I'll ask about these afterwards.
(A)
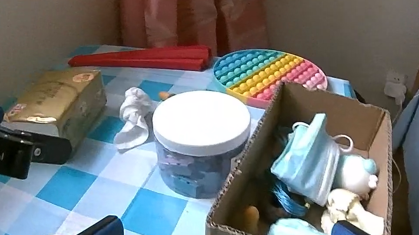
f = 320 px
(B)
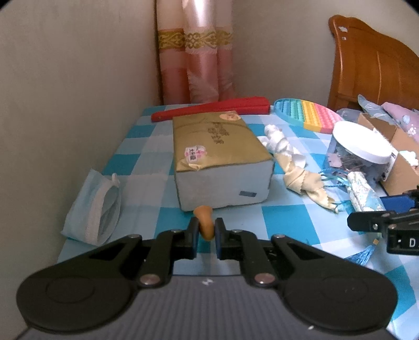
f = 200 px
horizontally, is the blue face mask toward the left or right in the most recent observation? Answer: left
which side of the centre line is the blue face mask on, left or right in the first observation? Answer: right
